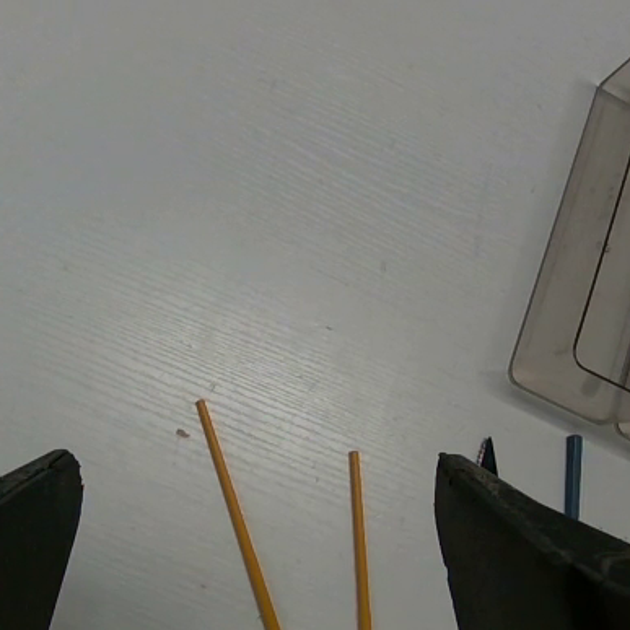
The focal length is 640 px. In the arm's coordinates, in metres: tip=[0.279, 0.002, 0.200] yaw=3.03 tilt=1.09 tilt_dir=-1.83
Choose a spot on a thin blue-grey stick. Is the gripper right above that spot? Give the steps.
Thin blue-grey stick: at (573, 445)
Where the gripper would land: (173, 493)
Offset right in the picture ≈ 0.238 m
Offset up in the picture ≈ 0.030 m
Picture right, in the arm's axes = (cos(yaw), sin(yaw)) = (cos(3.03), sin(3.03)) = (-0.994, 0.111)
Picture up, in the arm's axes = (-sin(yaw), cos(yaw)) = (-0.111, -0.994)
Move = offset right × picture right + offset up × picture up = 0.238 × (-0.994, 0.111) + 0.030 × (-0.111, -0.994) = (-0.240, -0.003) m
Goal = tip + move = (0.279, 0.002) + (-0.240, -0.003) = (0.039, -0.001) m
Distance to move = √((-0.240)² + (-0.003)²) = 0.240 m
Lined up (within 0.02 m)? 0.240 ≥ 0.02, so no
